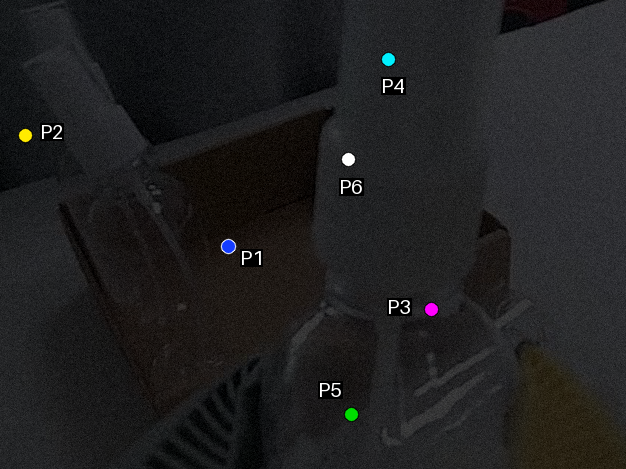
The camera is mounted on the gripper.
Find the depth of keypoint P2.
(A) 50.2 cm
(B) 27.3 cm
A
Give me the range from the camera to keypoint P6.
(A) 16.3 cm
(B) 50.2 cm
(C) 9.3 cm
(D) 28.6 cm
C
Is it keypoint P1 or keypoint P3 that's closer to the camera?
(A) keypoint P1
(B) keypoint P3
B
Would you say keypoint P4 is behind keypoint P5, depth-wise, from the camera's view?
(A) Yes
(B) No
B
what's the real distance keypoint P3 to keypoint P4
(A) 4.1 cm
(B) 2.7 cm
A
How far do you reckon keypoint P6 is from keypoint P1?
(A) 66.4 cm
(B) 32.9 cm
B
